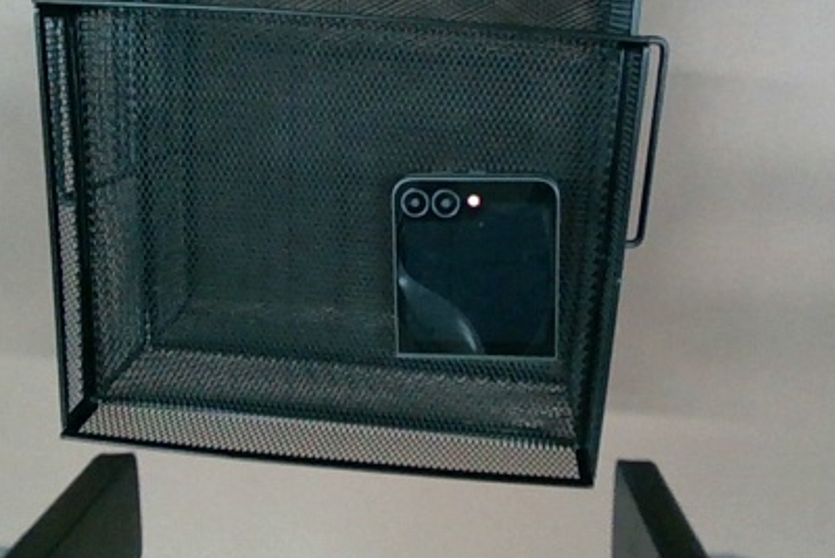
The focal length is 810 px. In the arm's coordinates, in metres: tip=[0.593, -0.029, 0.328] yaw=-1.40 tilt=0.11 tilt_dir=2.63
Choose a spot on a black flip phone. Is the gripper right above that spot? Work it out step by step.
Black flip phone: pixel (476, 235)
Where the gripper would land: (438, 236)
Error right in the image ≈ 0.016 m
Error up in the image ≈ 0.001 m
Image right, in the arm's axes = (cos(yaw), sin(yaw)) = (cos(-1.40), sin(-1.40)) = (0.170, -0.985)
Image up, in the arm's axes = (-sin(yaw), cos(yaw)) = (0.985, 0.170)
Move = error right · image right + error up · image up = 0.016 · (0.170, -0.985) + 0.001 · (0.985, 0.170) = (0.004, -0.016) m
Goal = tip + move = (0.593, -0.029) + (0.004, -0.016) = (0.597, -0.045) m
Distance to move = √(0.004² + (-0.016)²) = 0.016 m
Lined up (within 0.02 m)? 0.016 < 0.02, so yes
